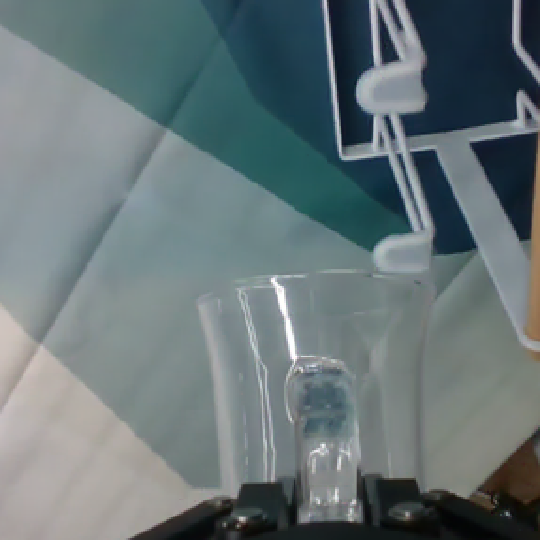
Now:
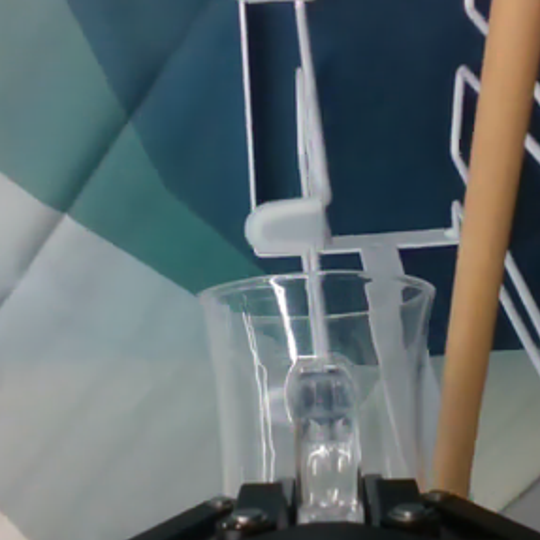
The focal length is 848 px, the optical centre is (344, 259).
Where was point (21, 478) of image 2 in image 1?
[134, 384]
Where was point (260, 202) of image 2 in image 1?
[340, 106]
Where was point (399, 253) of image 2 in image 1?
[472, 146]
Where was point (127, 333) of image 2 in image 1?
[224, 240]
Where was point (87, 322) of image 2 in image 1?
[189, 231]
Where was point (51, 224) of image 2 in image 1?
[156, 138]
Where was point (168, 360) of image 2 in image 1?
[261, 264]
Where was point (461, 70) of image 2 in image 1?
out of view
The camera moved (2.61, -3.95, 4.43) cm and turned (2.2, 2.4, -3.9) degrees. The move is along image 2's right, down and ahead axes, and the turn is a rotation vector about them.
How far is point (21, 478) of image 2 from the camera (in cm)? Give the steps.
Same point in image 1: (134, 384)
Lens distortion: small
With the camera's turn undone = (134, 384) rotated by (-2.2, -2.4, 3.9) degrees = (85, 403)
Parallax in y = 403 − 478 = -75 px
Pixels from centre = 403 − 259 = 144 px
Depth = (focal length × move down − pixels from centre × move ahead) / parallax = (848 × (-3.95) − 144 × 4.43) / (-75) = (-3349.6 − 637.92) / (-75) = -3987.52 / (-75) = 53.2 cm
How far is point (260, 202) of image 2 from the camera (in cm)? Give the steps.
Same point in image 1: (340, 106)
Lens distortion: small
With the camera's turn undone = (340, 106) rotated by (-2.2, -2.4, 3.9) degrees = (314, 138)
Parallax in y = 138 − 202 = -64 px
Pixels from centre = 138 − 259 = -121 px
Depth = (focal length × move down − pixels from centre × move ahead) / parallax = (848 × (-3.95) − (-121) × 4.43) / (-64) = (-3349.6 − (-536.03)) / (-64) = -2813.57 / (-64) = 44.0 cm
